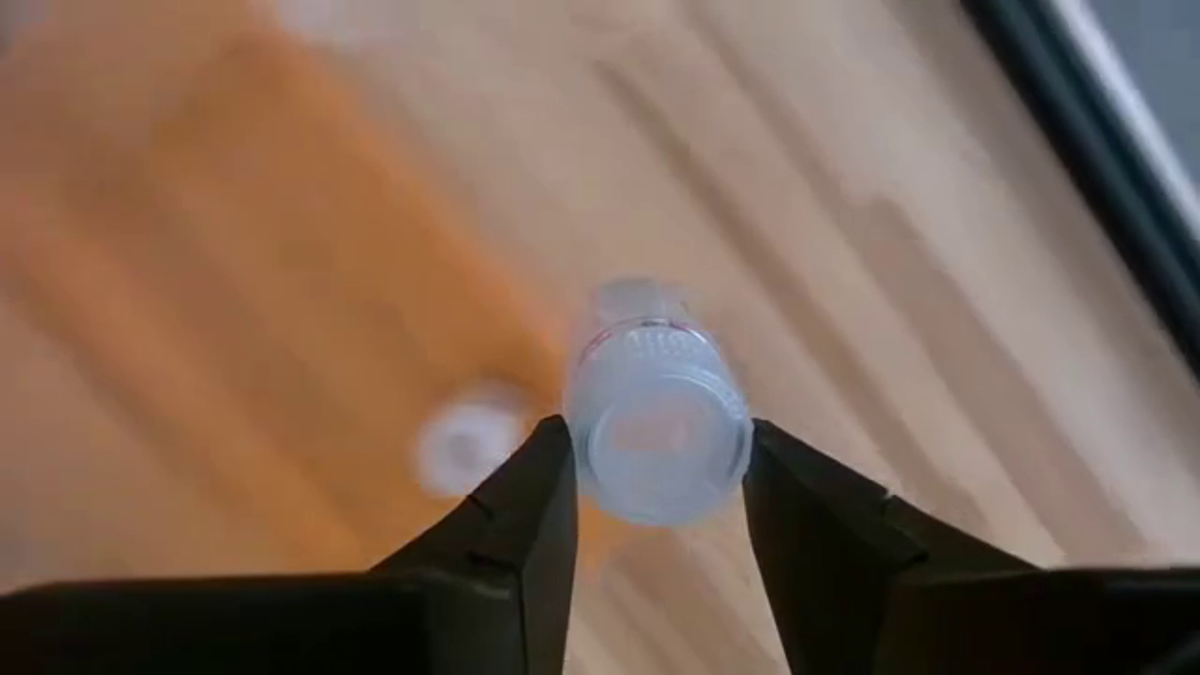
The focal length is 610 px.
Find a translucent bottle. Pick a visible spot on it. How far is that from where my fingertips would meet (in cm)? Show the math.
Where the fingertips would meet: at (669, 442), depth ~ 10.9 cm
Translucent bottle: at (657, 413), depth ~ 9.8 cm
Forward = object depth - fingertip depth = 9.8 - 10.9 = -1.1 cm
Right of the fingertips ~ -0.3 cm
Down from the fingertips ~ -0.7 cm
Total distance = sqrt(forward**2 + right**2 + down**2) = sqrt((-1.1)**2 + (-0.3)**2 + (-0.7)**2) = 1.3 cm
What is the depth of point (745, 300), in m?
0.28
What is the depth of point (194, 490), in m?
0.28
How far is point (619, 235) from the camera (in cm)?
27.0
